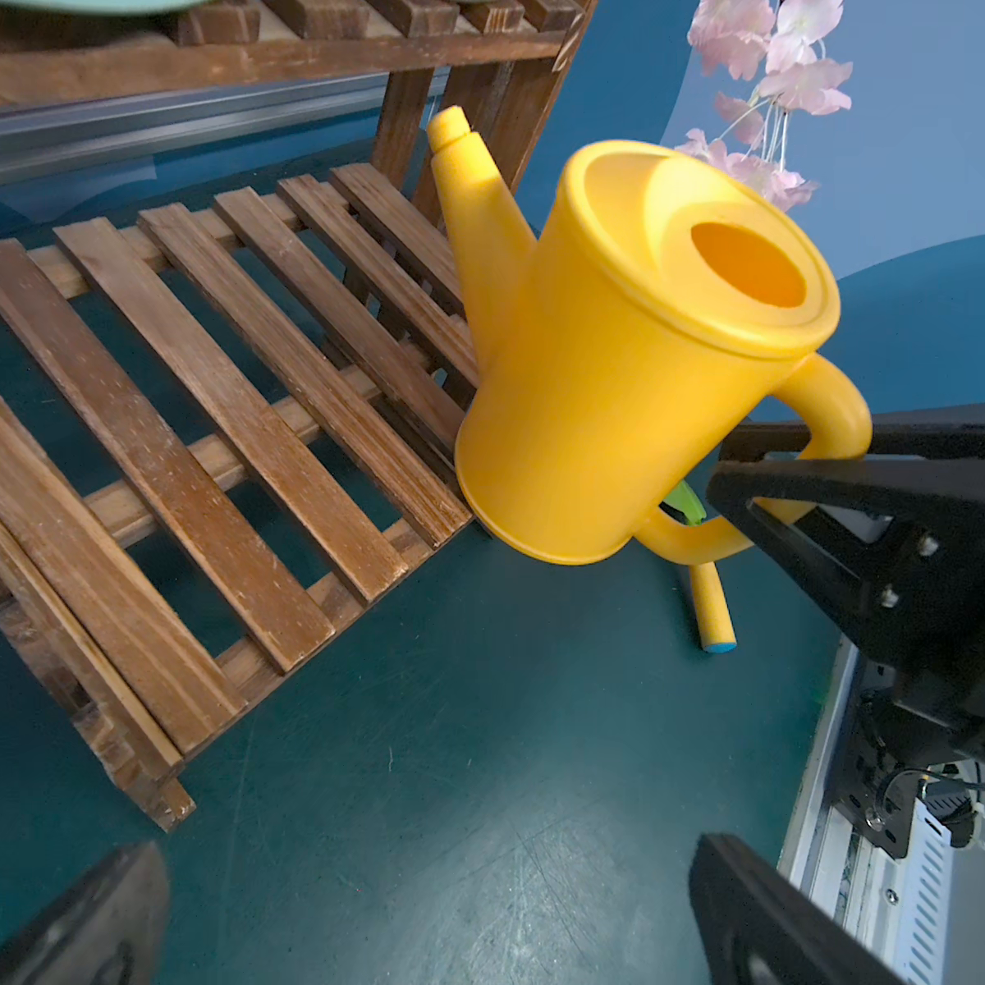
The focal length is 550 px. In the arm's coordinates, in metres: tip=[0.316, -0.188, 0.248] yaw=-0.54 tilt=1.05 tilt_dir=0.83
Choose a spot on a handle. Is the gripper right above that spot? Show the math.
Handle: at (819, 391)
Going straight down, the gripper lands at: (280, 865)
Offset right in the image ≈ 0.126 m
Offset up in the image ≈ 0.117 m
Image right, in the arm's axes = (cos(yaw), sin(yaw)) = (cos(-0.54), sin(-0.54)) = (0.858, -0.514)
Image up, in the arm's axes = (-sin(yaw), cos(yaw)) = (0.514, 0.858)
Move = offset right × image right + offset up × image up = 0.126 × (0.858, -0.514) + 0.117 × (0.514, 0.858) = (0.168, 0.036) m
Target = tip + move = (0.316, -0.188) + (0.168, 0.036) = (0.484, -0.152) m
Length of the move = √(0.168² + 0.036²) = 0.172 m
Lined up (within 0.02 m)? 0.172 ≥ 0.02, so no
